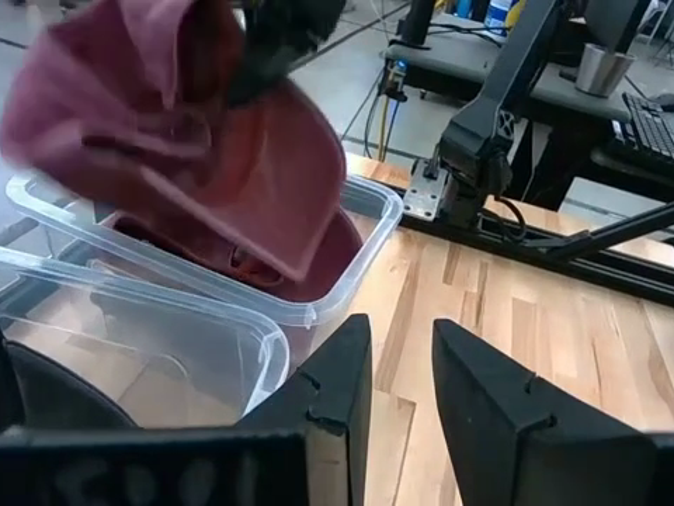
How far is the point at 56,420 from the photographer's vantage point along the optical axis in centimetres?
28.3

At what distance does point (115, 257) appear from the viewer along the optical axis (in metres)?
0.302

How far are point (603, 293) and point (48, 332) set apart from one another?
0.629 meters

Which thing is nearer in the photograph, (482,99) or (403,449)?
(403,449)

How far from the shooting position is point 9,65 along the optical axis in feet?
10.397

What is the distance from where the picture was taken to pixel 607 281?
58.4 cm

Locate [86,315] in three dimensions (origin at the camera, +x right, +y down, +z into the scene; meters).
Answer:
(-0.227, 0.057, 0.426)

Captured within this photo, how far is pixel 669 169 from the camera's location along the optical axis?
741mm

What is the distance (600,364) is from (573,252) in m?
0.166

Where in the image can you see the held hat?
(180, 134)

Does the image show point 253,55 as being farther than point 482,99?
No

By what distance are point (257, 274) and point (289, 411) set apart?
0.952 feet

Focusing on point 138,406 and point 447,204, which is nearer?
point 138,406

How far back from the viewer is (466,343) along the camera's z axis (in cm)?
8.8

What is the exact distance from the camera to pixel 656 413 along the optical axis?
1.414 feet

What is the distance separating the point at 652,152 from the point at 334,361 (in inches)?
34.88

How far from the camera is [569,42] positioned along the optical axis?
0.858m

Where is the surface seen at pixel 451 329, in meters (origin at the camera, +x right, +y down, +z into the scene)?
(0.024, 0.016, 0.095)
